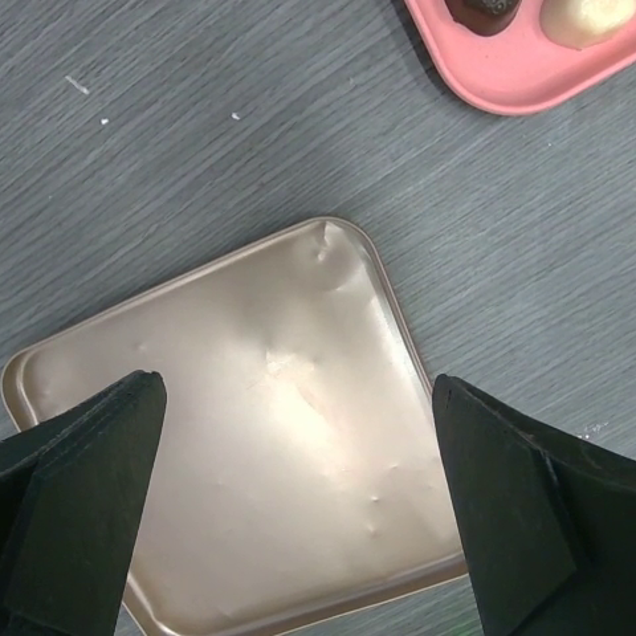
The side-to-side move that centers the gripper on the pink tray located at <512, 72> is 83 millimeters right.
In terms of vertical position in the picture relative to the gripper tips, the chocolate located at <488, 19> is further up.
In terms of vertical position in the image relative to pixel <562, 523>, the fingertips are further up.
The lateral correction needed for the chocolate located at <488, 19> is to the right.
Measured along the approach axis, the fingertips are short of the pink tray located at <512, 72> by 120 millimeters.
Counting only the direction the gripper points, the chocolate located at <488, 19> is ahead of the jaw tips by 120 millimeters.
